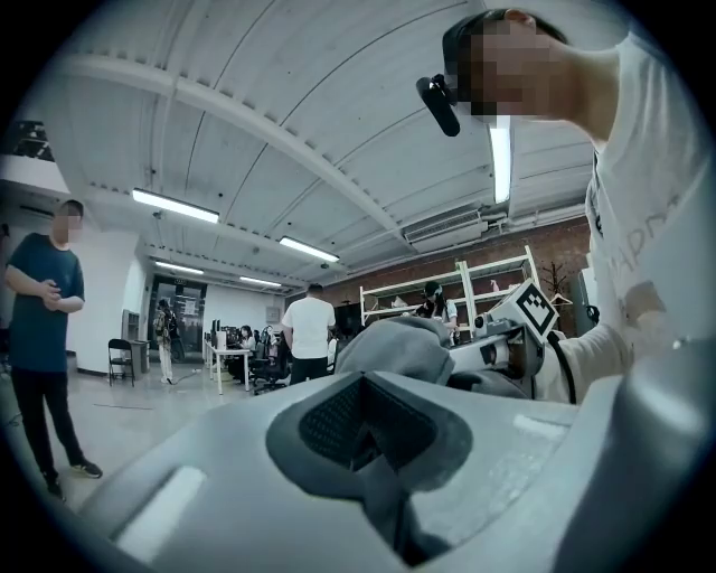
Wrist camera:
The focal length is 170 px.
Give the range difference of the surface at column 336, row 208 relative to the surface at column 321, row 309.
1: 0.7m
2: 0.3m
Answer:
1
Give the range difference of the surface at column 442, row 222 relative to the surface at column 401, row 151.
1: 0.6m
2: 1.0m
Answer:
2
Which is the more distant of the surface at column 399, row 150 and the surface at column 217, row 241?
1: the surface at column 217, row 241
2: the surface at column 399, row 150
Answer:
1
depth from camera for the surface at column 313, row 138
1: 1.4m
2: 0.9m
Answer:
1
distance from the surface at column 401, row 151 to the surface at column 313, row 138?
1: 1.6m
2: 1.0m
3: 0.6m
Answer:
2
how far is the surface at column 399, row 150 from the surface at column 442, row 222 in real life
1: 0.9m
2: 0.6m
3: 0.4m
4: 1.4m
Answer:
4
